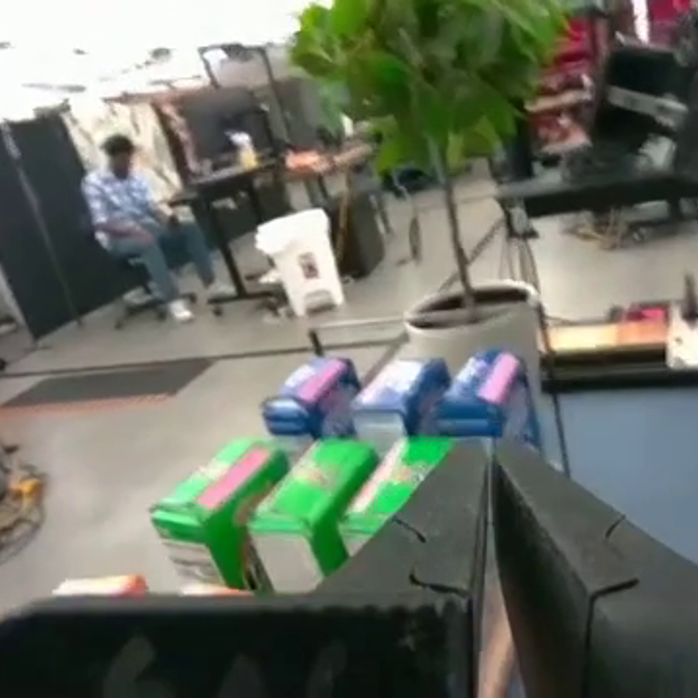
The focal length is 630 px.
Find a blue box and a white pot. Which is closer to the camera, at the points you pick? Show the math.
Blue box: pixel (305, 413), depth ≈ 42.2 cm
White pot: pixel (448, 338), depth ≈ 56.0 cm
Comparison: 42.2 < 56.0
Closer to the camera: blue box
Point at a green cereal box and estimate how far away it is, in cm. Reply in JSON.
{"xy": [202, 514], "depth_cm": 32.7}
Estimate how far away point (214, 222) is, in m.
4.08
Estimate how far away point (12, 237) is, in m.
4.36
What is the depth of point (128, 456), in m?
2.71
